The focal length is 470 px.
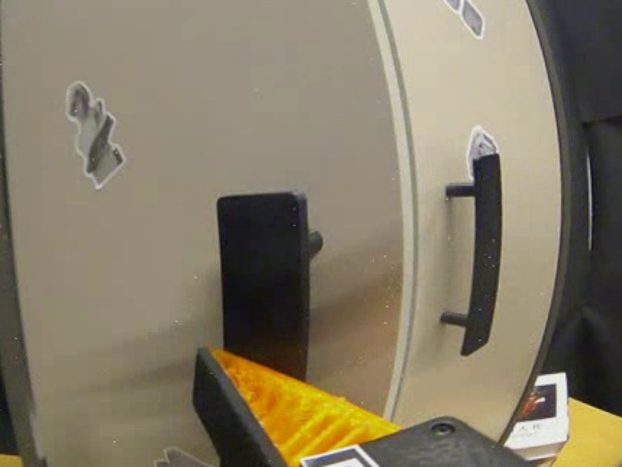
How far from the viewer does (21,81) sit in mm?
237

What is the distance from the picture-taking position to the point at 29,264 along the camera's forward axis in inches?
10.06

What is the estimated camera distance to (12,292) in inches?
10.38

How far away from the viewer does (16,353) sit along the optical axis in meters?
0.269

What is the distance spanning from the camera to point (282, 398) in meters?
0.122

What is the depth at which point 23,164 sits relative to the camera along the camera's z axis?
0.245 m
